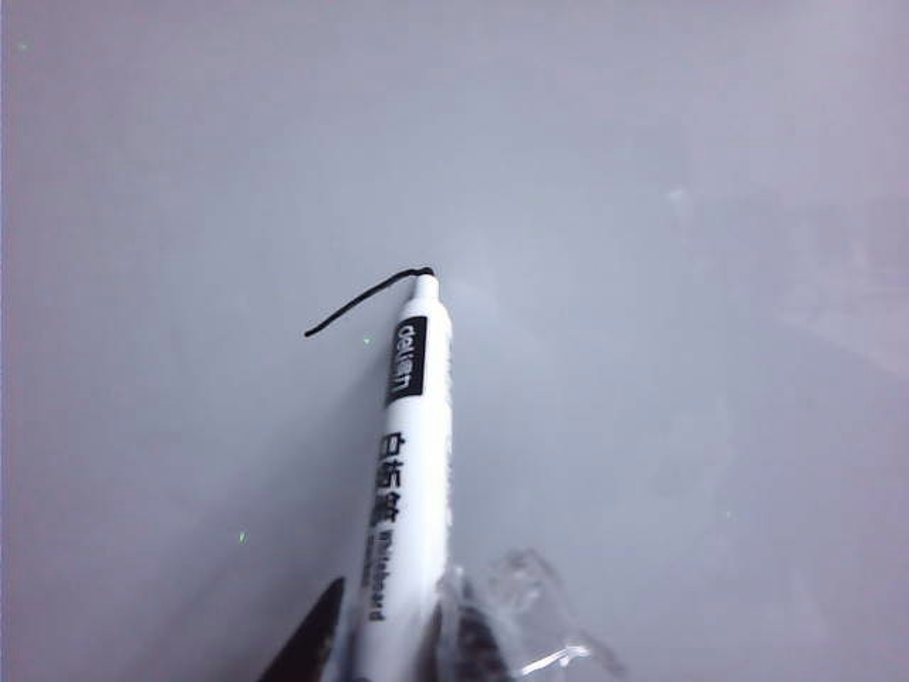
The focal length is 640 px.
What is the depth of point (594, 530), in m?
0.190
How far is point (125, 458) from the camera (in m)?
0.216
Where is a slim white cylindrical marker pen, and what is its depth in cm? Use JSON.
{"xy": [405, 560], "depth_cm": 10.5}
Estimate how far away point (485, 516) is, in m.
0.196
